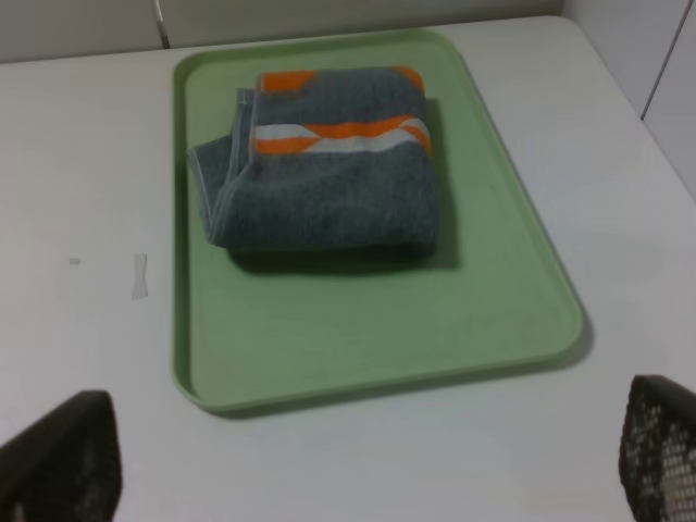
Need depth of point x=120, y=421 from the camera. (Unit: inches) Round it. Roughly 15 in.
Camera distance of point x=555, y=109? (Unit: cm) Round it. Roughly 56 cm.
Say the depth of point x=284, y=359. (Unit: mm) Roughly 417 mm.
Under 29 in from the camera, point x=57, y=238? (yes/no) Yes.
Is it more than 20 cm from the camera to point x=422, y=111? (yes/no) Yes.
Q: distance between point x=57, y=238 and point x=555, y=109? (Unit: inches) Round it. Roughly 16 in.
